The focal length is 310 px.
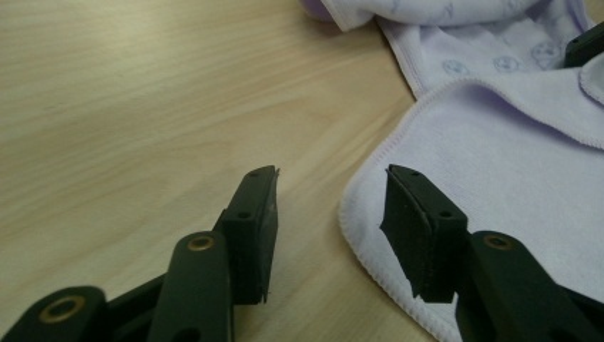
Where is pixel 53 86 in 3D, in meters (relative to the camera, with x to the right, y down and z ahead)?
(-0.100, -0.034, 0.124)

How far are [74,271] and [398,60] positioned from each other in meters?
0.198

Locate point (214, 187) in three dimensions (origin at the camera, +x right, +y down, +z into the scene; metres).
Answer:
(-0.034, 0.006, 0.121)

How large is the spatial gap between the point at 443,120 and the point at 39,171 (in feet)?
0.612

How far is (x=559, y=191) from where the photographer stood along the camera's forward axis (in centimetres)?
17.3

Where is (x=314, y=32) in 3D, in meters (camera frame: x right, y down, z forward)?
(0.007, -0.088, 0.194)

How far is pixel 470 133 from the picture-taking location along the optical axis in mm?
176

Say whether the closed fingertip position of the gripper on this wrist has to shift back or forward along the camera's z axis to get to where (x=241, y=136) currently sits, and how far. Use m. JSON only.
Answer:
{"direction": "forward", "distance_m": 0.024}

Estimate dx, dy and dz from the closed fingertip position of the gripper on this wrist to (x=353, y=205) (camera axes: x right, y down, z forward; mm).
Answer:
(12, 7, 17)

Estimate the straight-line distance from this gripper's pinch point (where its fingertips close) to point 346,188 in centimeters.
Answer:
2.4

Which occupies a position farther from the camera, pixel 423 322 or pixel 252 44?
pixel 252 44

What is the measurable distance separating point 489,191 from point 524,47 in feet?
0.550

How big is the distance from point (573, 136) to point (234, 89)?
0.201 meters

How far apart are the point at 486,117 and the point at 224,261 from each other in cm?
18.3

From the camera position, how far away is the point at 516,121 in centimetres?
19.0

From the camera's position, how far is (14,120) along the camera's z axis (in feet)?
0.368

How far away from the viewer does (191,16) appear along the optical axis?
169 mm

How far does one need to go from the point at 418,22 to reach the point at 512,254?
7.19 inches

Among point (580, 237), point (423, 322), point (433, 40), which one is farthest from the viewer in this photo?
point (433, 40)

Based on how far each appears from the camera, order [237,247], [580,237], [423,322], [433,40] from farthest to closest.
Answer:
[433,40] > [580,237] > [423,322] > [237,247]

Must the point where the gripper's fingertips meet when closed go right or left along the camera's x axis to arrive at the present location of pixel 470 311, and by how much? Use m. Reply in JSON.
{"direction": "right", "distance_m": 0.025}

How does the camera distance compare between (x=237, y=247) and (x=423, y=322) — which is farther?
(x=423, y=322)

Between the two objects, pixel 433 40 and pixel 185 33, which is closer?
pixel 185 33

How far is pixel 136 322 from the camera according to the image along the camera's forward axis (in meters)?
0.061

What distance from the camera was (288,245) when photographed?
0.118 meters

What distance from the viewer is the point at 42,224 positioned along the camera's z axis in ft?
0.320

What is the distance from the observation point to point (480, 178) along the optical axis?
16.2 centimetres
